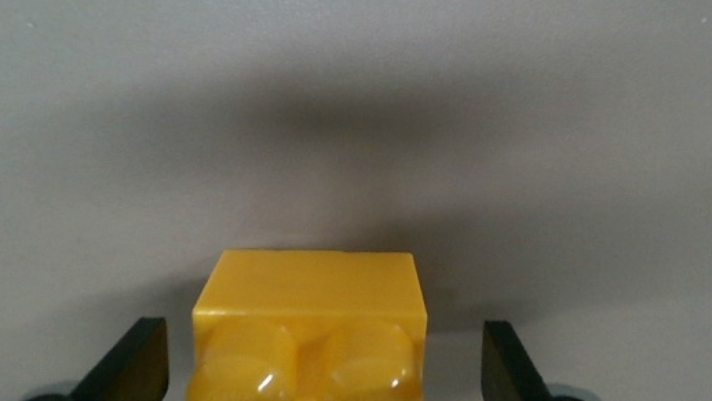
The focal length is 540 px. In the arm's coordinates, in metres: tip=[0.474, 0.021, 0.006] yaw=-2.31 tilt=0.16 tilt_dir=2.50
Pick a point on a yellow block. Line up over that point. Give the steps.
Yellow block: at (321, 330)
Where the gripper would land: (327, 331)
Gap right in the picture ≈ -0.001 m
Gap up in the picture ≈ 0.013 m
Picture right, in the arm's axes = (cos(yaw), sin(yaw)) = (cos(-2.31), sin(-2.31)) = (-0.674, -0.739)
Picture up, in the arm's axes = (-sin(yaw), cos(yaw)) = (0.739, -0.674)
Move = gap right × picture right + gap up × picture up = -0.001 × (-0.674, -0.739) + 0.013 × (0.739, -0.674) = (0.010, -0.008) m
Target = tip + move = (0.474, 0.021) + (0.010, -0.008) = (0.484, 0.013) m
Distance to move = √(0.010² + (-0.008)²) = 0.013 m
Already lined up (within 0.02 m)? 0.013 < 0.02, so yes
